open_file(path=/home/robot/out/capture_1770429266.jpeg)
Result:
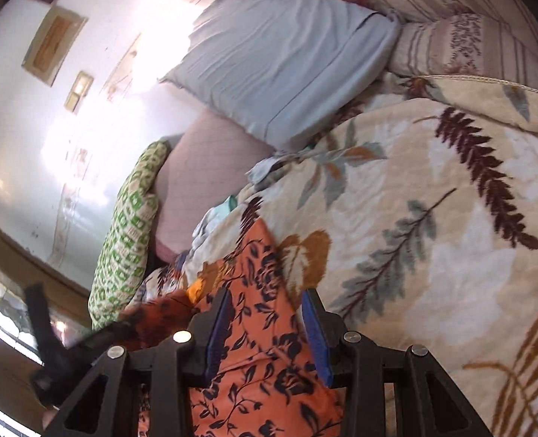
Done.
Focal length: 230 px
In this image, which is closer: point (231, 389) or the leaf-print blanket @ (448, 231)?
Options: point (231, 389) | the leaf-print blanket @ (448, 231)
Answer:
the leaf-print blanket @ (448, 231)
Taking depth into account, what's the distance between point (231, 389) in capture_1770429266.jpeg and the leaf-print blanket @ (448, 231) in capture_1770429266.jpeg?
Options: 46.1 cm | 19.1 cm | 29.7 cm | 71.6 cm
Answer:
29.7 cm
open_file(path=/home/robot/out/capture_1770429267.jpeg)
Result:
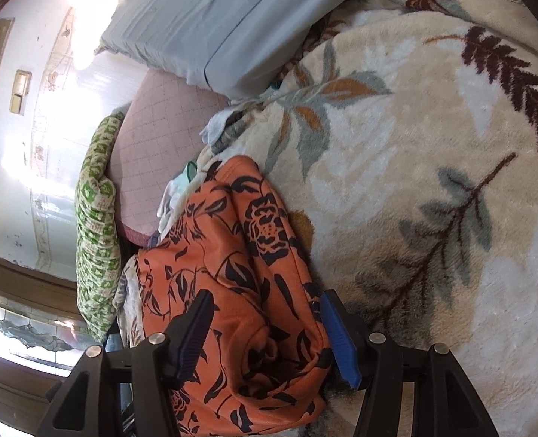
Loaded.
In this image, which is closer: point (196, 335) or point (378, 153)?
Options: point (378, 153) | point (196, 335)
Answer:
point (196, 335)
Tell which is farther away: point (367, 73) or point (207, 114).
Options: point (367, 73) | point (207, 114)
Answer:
point (207, 114)
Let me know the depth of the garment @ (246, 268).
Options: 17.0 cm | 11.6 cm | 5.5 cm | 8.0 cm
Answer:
17.0 cm
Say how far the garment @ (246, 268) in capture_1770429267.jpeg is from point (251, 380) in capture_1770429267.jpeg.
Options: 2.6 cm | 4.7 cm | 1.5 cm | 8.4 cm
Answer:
8.4 cm
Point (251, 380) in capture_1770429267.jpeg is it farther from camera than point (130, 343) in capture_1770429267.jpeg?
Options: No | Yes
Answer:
No
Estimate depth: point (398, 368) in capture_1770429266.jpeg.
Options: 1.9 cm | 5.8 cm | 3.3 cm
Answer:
5.8 cm
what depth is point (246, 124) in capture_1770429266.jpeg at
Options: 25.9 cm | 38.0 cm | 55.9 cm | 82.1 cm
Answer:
38.0 cm
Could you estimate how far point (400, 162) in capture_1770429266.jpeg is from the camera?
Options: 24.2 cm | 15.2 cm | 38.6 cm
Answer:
24.2 cm
